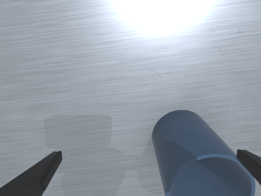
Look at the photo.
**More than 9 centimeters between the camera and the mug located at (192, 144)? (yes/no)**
Yes

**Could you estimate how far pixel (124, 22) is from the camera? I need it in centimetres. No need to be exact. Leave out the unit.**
23

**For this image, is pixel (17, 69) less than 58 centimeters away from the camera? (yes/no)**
Yes

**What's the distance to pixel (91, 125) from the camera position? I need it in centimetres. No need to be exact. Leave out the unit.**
27

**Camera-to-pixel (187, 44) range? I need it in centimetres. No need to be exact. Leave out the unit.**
24

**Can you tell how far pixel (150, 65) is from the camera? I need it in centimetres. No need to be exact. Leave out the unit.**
24

